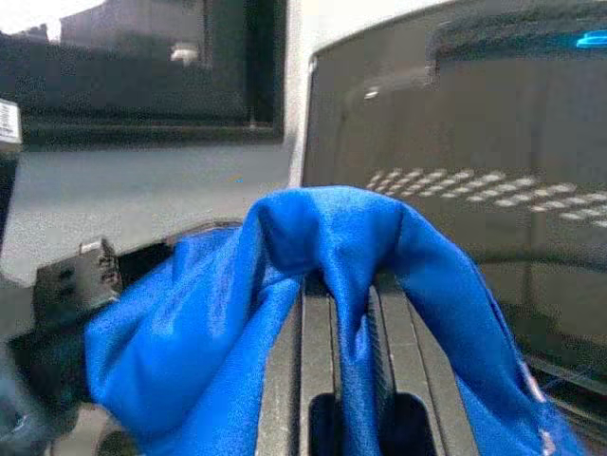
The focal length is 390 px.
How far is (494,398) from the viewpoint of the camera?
0.333 feet

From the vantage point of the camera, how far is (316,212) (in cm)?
9.6

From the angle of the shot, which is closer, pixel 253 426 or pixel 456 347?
pixel 253 426

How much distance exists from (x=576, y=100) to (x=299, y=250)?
0.261 metres

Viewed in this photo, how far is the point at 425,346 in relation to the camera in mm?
76

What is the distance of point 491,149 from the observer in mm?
296

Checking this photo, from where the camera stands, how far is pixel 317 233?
3.74 inches

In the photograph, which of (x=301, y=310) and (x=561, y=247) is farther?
(x=561, y=247)

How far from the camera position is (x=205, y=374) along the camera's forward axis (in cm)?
10.0

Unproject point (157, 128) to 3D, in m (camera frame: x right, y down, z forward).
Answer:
(-0.200, -0.130, 0.526)

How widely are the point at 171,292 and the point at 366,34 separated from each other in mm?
346

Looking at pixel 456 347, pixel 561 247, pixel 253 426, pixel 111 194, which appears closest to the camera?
pixel 253 426

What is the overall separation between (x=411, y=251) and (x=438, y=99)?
0.264 meters

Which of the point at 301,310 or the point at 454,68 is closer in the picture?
the point at 301,310

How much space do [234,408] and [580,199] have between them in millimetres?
285

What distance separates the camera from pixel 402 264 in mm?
99

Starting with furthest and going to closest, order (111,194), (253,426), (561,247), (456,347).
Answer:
(111,194), (561,247), (456,347), (253,426)

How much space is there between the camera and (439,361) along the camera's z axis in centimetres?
7.3

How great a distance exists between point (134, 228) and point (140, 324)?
451 mm

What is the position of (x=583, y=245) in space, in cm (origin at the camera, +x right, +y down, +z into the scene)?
(19.9, 1.6, 27.2)

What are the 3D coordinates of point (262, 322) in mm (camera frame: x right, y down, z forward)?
(-10, 24, 92)

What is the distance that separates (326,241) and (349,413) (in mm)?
37

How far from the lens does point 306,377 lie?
6.8 cm
